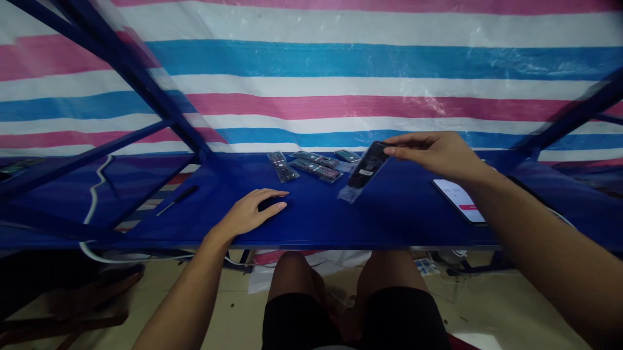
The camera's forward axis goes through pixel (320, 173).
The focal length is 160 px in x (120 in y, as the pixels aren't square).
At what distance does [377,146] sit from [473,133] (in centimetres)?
52.5

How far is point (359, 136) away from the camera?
0.527 meters

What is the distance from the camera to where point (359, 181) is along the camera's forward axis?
34.0 cm

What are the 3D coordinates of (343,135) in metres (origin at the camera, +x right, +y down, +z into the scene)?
(0.077, -0.171, 0.525)

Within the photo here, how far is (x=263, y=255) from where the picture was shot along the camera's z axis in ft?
3.379

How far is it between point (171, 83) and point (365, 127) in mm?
555

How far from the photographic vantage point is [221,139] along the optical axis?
0.535m

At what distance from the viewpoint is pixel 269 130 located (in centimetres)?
51.7

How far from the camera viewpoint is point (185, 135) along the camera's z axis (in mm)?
506

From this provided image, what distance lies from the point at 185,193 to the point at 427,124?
30.64 inches

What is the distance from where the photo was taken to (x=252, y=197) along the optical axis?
0.330m

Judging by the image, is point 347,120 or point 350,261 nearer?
point 347,120

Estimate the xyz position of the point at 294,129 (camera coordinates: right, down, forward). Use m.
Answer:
(-0.082, -0.185, 0.497)

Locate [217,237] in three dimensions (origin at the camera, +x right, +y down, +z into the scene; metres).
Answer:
(-0.177, 0.146, 0.269)

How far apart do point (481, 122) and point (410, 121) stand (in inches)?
8.72

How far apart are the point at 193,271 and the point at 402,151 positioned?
0.414 meters

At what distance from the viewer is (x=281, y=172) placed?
45.1 centimetres

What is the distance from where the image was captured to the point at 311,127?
495 mm

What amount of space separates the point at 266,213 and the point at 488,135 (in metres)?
0.774

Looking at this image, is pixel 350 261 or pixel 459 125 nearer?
pixel 459 125
